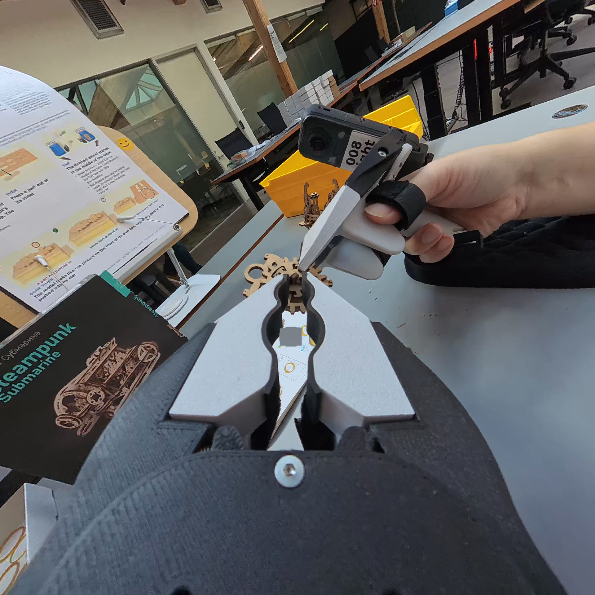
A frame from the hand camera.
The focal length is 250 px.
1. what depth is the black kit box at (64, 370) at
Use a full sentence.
Along the camera's viewing axis, the black kit box at (64, 370) is 0.272 m out.
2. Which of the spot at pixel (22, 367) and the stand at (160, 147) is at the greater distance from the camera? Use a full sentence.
Of the spot at pixel (22, 367) and the stand at (160, 147), the one farther from the camera is the stand at (160, 147).
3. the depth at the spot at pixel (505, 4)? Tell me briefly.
The depth of the spot at pixel (505, 4) is 0.958 m.
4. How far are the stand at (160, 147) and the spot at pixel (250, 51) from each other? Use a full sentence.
As the crow flies, the stand at (160, 147) to the spot at pixel (250, 51) is 2.970 m.
